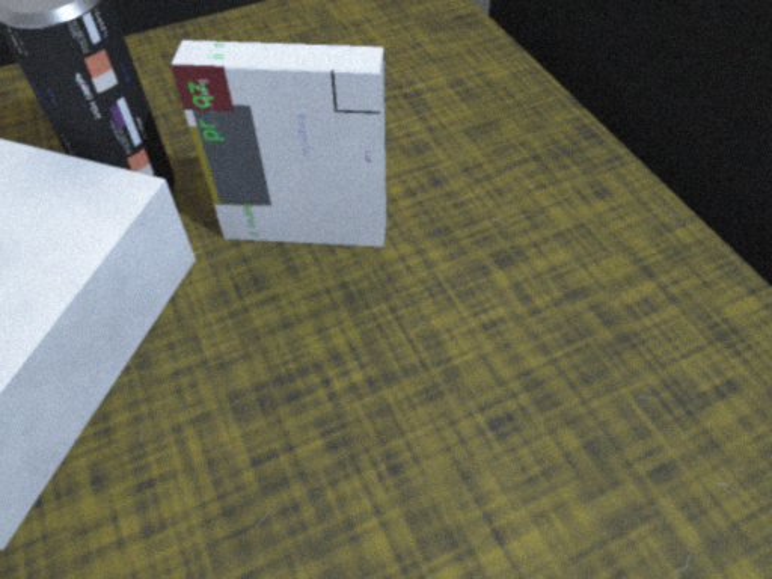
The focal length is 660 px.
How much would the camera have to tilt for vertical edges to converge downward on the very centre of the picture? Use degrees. 37 degrees
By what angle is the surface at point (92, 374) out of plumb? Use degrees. 0 degrees
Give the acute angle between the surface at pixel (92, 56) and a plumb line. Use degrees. 0 degrees
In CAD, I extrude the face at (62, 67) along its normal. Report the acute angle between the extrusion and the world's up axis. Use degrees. 90 degrees
